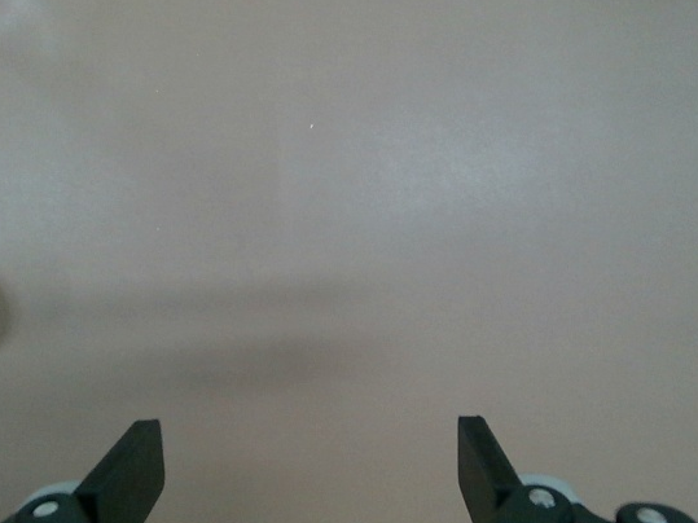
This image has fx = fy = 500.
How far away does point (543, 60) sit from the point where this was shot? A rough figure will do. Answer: about 0.58 metres
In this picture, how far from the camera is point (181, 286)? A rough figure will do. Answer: about 0.62 metres
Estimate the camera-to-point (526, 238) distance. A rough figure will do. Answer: about 0.60 metres
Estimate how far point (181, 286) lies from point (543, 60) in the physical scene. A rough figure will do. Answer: about 0.51 metres
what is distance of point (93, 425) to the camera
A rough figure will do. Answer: about 0.64 metres
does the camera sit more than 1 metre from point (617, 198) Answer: no
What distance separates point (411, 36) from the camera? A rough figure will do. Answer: about 0.58 metres
